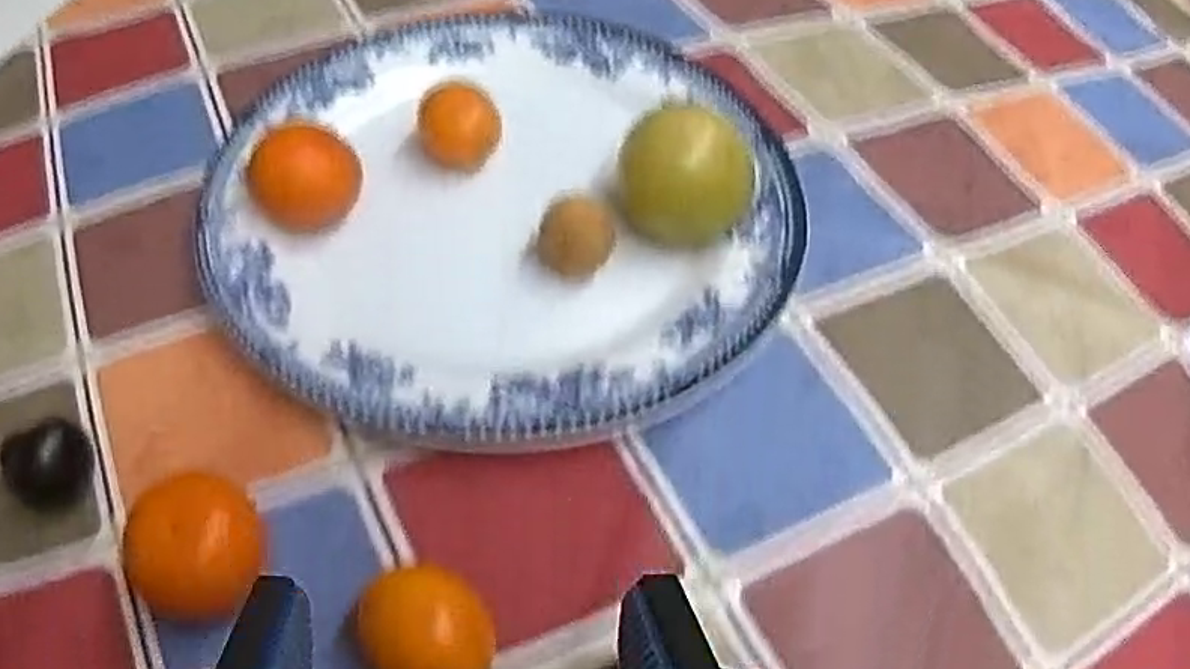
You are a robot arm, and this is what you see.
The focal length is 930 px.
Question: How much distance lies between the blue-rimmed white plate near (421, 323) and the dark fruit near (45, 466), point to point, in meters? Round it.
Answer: 0.13 m

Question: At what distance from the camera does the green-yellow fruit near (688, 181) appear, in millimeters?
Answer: 293 mm

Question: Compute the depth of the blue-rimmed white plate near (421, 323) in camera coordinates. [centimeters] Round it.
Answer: 30 cm

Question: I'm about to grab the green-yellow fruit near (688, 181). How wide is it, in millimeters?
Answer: 46 mm

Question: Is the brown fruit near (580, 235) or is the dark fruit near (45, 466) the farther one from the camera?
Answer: the brown fruit

